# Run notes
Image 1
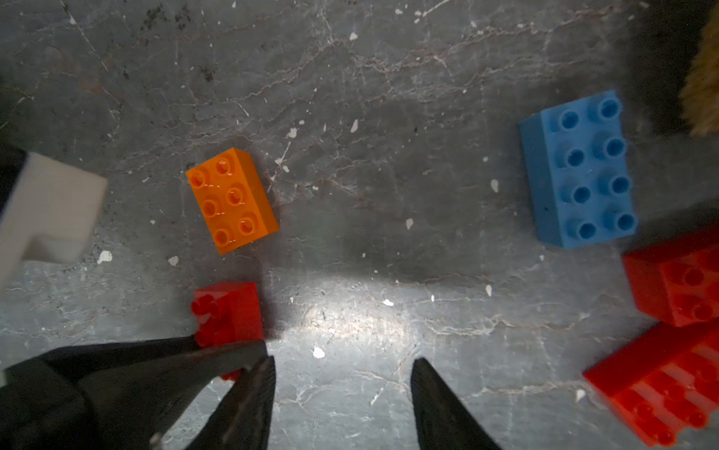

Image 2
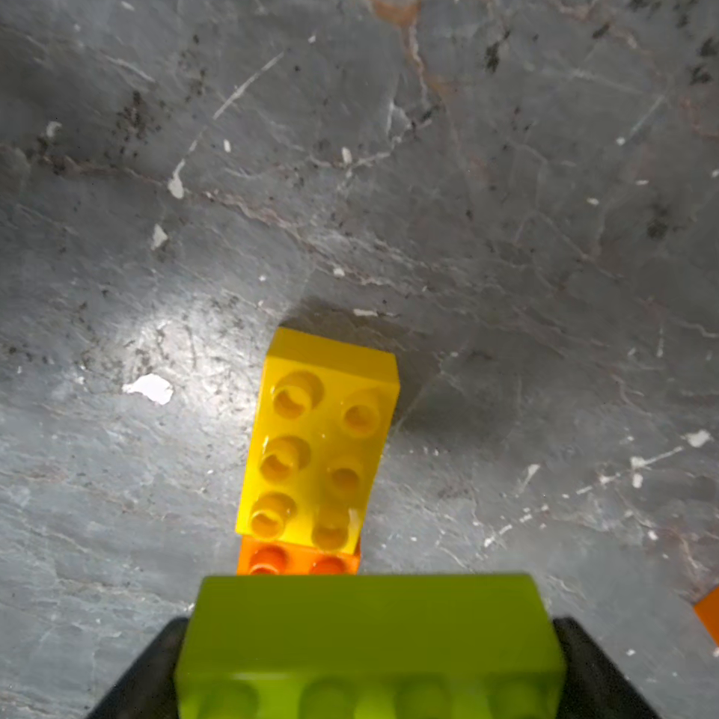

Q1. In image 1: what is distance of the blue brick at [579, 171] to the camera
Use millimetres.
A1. around 119 millimeters

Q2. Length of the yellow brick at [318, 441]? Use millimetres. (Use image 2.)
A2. around 50 millimeters

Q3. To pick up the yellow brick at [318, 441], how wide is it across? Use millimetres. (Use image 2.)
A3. around 31 millimeters

